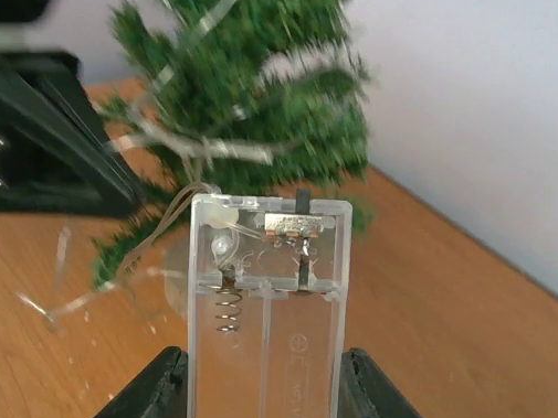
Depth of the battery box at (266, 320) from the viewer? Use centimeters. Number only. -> 8.7
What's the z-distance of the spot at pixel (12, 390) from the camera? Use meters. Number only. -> 0.384
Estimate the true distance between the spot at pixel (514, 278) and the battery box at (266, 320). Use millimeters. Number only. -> 605
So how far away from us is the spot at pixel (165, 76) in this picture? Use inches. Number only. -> 10.4
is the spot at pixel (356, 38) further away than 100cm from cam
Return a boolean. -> False
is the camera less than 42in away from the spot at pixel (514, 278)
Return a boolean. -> True
